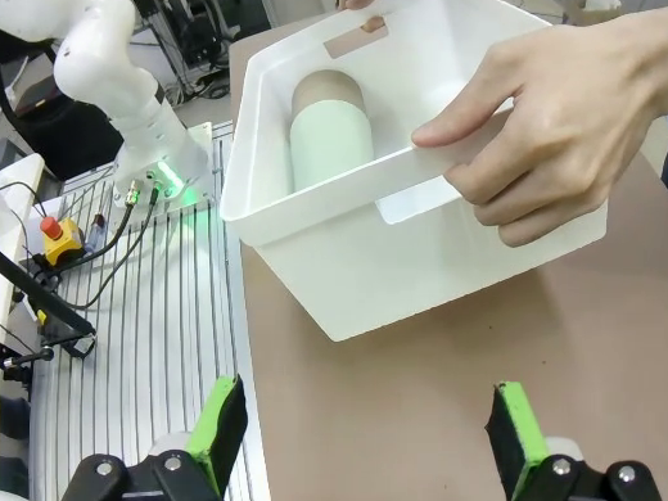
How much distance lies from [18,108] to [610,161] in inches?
100.70

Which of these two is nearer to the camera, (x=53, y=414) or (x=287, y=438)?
(x=287, y=438)

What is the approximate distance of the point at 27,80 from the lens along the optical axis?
3.484 m

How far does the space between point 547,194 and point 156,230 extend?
0.803 m

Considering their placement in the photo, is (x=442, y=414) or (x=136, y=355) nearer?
(x=442, y=414)

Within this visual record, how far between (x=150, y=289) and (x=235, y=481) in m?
0.380

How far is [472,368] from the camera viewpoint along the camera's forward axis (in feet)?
1.539

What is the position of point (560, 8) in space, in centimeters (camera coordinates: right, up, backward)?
(135.5, 144.2, -224.6)

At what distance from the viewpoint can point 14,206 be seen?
85.7cm

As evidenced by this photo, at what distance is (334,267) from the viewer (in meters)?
0.322

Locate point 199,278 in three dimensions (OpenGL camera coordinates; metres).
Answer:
(-0.236, -0.049, -0.784)

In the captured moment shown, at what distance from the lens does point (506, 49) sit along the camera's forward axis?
198 mm

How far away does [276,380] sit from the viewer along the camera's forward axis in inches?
20.05

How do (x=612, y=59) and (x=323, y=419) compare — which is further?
(x=323, y=419)

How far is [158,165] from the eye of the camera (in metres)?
0.832

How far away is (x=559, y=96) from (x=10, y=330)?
3.240ft

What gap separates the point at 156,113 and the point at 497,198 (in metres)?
0.720

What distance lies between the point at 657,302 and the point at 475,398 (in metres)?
0.253

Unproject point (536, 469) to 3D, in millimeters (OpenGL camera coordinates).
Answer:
(45, -49, -87)

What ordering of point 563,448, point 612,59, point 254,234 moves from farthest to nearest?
point 254,234, point 612,59, point 563,448

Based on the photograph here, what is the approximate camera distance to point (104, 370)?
722mm

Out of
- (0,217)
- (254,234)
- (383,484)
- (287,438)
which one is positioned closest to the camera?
(254,234)

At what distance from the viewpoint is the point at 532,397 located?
0.436 m
